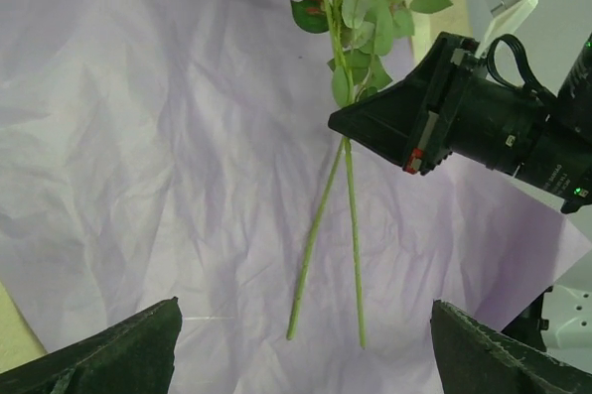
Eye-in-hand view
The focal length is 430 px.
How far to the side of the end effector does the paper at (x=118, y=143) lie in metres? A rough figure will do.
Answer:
0.13 metres to the left, more or less.
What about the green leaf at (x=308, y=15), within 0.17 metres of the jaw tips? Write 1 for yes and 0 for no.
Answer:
0
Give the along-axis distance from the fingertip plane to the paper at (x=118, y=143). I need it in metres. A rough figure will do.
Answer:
Still 0.15 metres.
